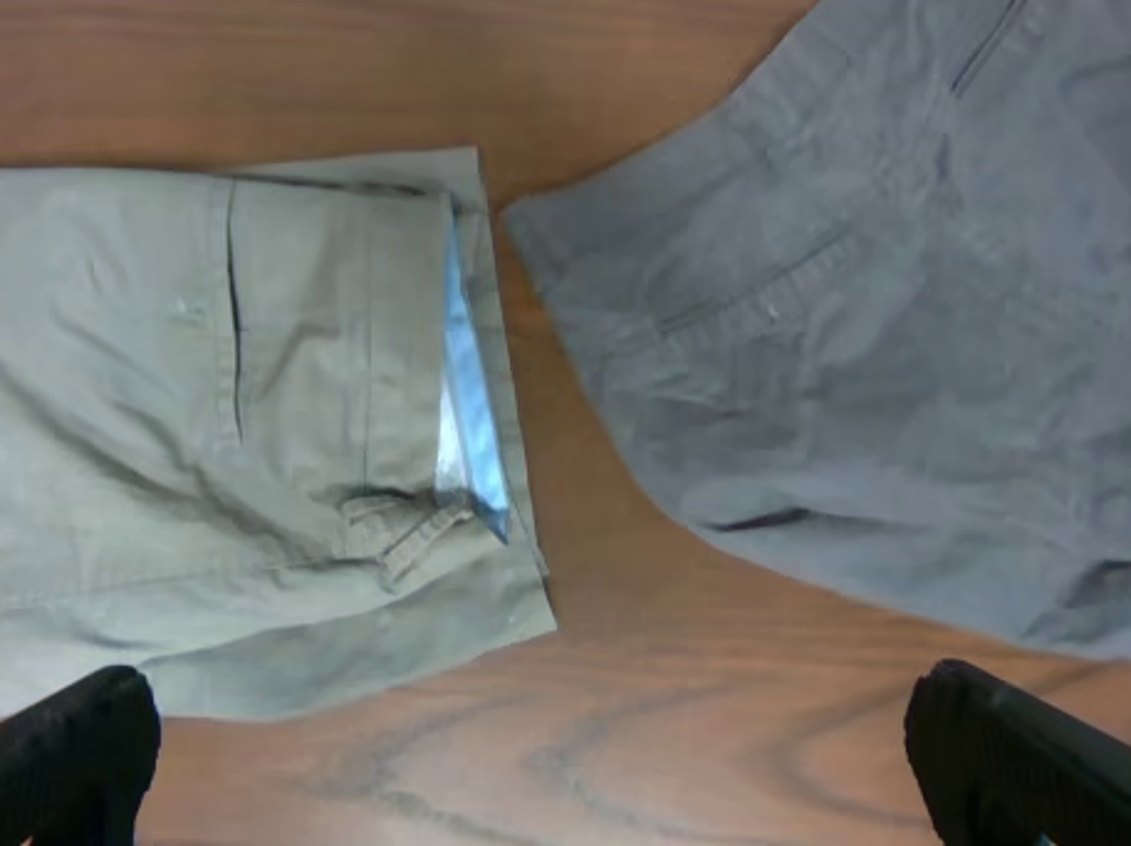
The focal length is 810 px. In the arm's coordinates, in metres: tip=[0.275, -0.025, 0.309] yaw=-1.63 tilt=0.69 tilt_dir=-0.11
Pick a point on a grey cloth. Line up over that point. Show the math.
Grey cloth: pixel (911, 293)
Where the gripper would land: (503, 632)
Error right in the image ≈ 0.226 m
Error up in the image ≈ 0.185 m
Image right, in the arm's axes = (cos(yaw), sin(yaw)) = (cos(-1.63), sin(-1.63)) = (-0.059, -0.998)
Image up, in the arm's axes = (-sin(yaw), cos(yaw)) = (0.998, -0.059)
Move = error right × image right + error up × image up = 0.226 × (-0.059, -0.998) + 0.185 × (0.998, -0.059) = (0.171, -0.236) m
Goal = tip + move = (0.275, -0.025) + (0.171, -0.236) = (0.446, -0.261) m
Length of the move = √(0.171² + (-0.236)²) = 0.291 m
Already lined up (within 0.02 m)? 0.291 ≥ 0.02, so no
